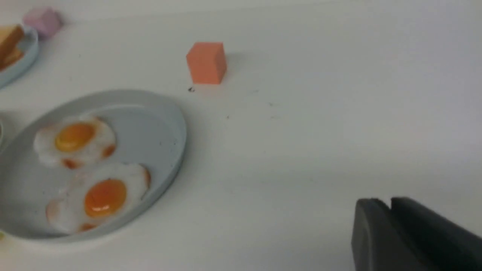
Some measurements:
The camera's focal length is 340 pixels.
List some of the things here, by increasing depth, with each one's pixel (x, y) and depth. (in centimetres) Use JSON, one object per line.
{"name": "fried egg", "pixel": [96, 198], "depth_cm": 29.8}
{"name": "fried egg", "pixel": [72, 142], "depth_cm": 35.3}
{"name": "gray plate", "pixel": [150, 129], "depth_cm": 36.6}
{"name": "orange block", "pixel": [206, 63], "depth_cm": 39.6}
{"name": "toasted bread slice", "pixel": [16, 54], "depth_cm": 48.5}
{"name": "toasted bread slice", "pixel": [10, 35], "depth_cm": 49.3}
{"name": "light blue plate", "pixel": [29, 45], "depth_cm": 51.9}
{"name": "pink block", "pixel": [44, 20], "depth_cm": 54.1}

